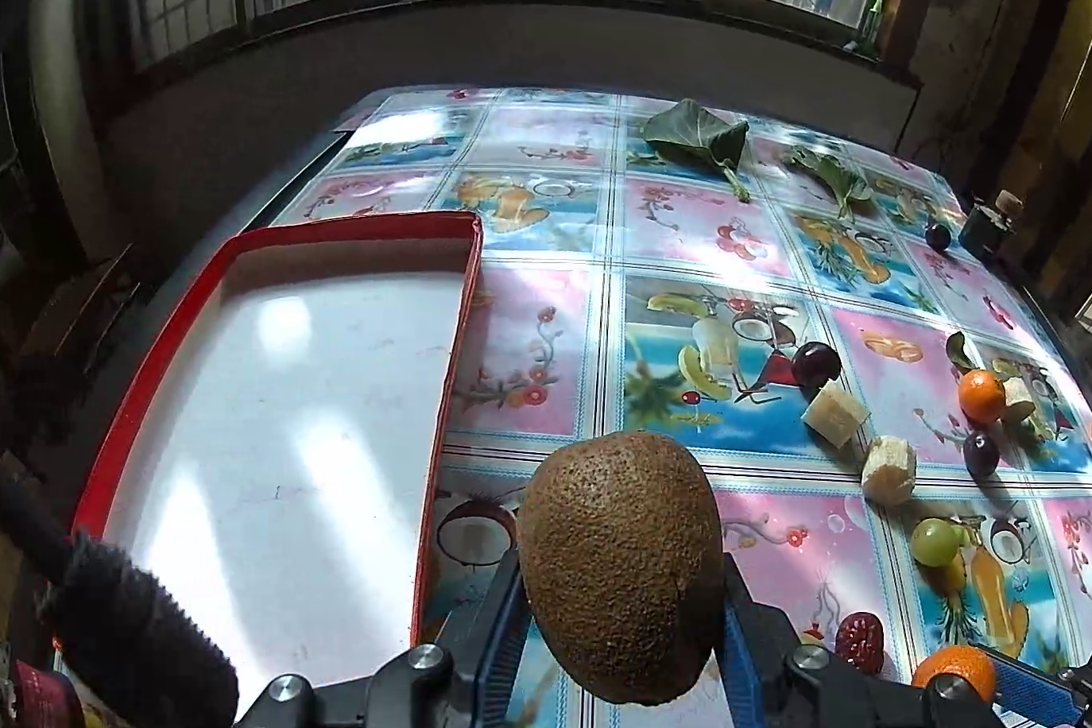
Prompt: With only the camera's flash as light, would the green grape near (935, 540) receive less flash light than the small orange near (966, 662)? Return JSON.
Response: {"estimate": "yes"}

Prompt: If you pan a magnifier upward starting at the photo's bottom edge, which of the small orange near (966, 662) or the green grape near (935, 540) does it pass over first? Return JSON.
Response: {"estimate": "the small orange"}

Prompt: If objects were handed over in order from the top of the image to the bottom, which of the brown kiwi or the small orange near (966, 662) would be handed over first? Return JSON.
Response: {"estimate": "the brown kiwi"}

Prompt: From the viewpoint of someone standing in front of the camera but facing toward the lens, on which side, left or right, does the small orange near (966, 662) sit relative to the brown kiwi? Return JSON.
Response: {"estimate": "left"}

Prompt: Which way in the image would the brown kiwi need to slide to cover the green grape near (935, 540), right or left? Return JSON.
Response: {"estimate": "right"}

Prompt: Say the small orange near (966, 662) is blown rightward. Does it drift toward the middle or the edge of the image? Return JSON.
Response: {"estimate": "the edge"}

